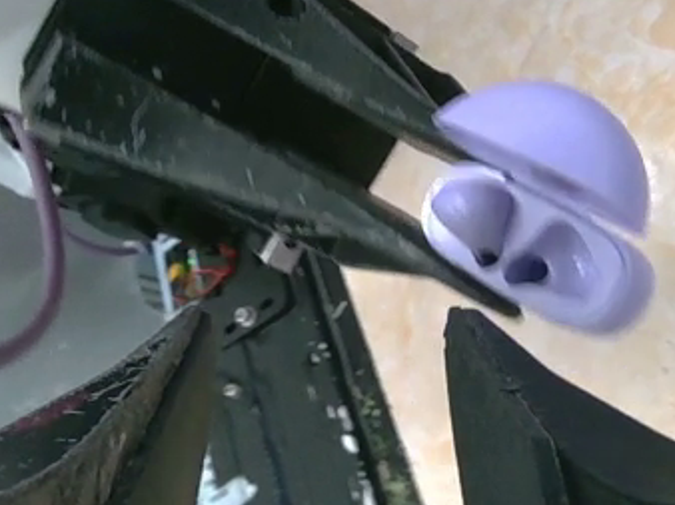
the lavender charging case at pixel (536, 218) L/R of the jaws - Right
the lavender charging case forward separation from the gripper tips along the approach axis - 1.5 centimetres
